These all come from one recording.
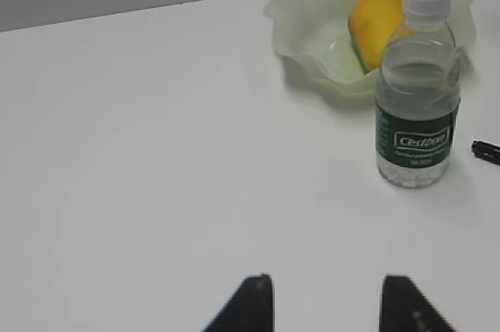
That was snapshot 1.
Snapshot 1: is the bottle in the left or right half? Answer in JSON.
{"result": "right"}

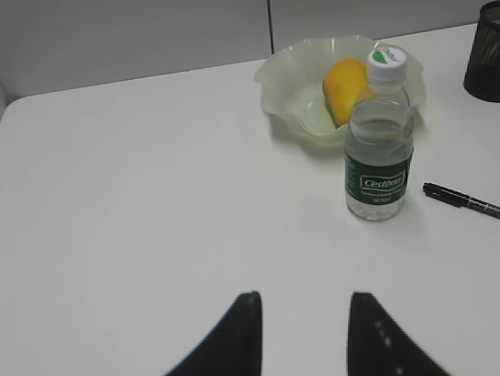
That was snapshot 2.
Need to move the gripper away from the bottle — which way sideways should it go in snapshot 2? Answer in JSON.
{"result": "left"}

